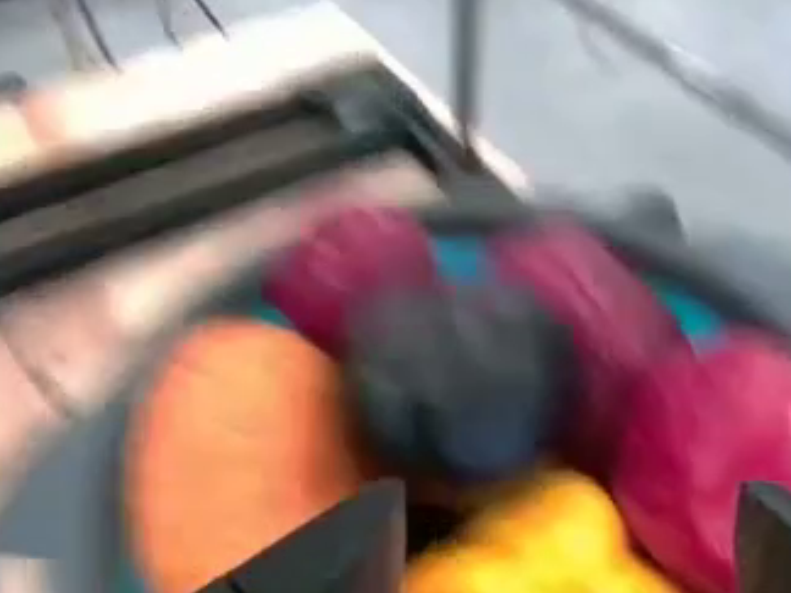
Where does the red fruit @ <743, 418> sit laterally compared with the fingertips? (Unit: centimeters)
It comes to 3.9 cm to the right.

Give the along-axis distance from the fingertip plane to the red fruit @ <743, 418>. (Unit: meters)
I'd say 0.054 m.

